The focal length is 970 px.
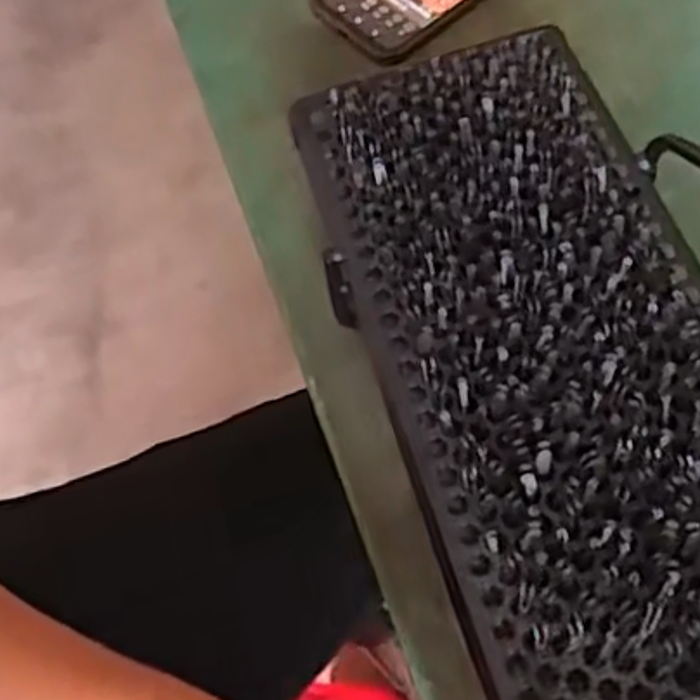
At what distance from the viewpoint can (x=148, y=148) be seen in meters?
1.382

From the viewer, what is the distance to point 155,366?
1231 millimetres

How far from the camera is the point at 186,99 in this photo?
1.382m

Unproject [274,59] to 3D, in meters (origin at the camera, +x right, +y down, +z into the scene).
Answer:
(-0.045, -0.175, 0.573)

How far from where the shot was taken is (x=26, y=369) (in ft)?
4.005

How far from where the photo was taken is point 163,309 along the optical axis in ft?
4.054

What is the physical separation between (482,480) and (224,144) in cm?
28.5

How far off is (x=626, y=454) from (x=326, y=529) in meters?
0.214

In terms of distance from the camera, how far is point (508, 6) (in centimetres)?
56.6

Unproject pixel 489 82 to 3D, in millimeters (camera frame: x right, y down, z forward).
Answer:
(67, -129, 450)

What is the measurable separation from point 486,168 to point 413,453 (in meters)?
0.133

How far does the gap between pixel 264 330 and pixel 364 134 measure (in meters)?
0.790

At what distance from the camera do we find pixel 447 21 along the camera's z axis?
563 millimetres

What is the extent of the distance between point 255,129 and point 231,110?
0.080ft

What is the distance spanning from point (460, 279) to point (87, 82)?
3.814 ft

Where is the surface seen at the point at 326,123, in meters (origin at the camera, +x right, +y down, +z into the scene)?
(-0.011, -0.110, 0.463)

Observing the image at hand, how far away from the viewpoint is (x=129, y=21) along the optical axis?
4.692ft

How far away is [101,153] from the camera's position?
1383 mm
